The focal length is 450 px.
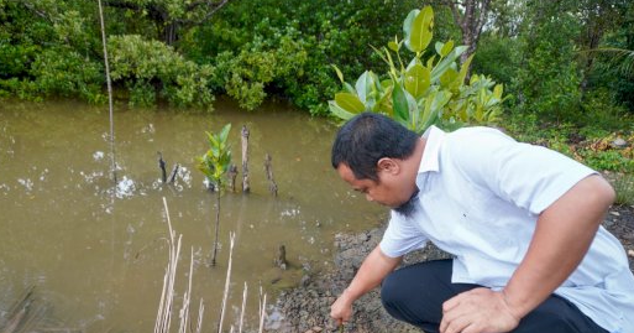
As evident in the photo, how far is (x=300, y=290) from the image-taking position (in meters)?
3.17

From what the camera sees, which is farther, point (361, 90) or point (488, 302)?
point (361, 90)

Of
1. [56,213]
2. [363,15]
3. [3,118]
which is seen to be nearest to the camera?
[56,213]

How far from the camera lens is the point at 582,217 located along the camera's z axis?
117cm

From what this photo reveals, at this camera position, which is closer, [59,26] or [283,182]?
[283,182]

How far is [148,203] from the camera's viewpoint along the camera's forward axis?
14.7 feet

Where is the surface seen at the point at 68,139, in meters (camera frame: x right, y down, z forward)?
(-3.40, -0.37, 6.35)

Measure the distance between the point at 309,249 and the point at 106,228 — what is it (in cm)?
174

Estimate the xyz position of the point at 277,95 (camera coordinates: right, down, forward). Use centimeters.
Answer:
(-88, -159, 1020)

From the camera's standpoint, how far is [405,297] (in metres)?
1.94

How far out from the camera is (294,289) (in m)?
3.20

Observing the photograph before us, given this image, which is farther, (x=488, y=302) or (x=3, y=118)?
(x=3, y=118)

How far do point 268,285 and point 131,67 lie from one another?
592 cm

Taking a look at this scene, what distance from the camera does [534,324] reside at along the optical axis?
1.40 meters

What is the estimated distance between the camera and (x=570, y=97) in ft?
27.3

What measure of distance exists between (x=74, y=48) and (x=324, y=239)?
661 centimetres

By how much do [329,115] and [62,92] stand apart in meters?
4.97

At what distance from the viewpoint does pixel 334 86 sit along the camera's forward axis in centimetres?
890

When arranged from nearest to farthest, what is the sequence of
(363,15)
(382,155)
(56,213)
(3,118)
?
(382,155) → (56,213) → (3,118) → (363,15)

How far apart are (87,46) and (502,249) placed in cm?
852

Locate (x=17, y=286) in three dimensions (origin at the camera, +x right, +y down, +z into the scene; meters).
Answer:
(-1.98, 0.79, 3.11)

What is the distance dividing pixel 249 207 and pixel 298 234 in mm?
745

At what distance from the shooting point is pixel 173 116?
8124 mm
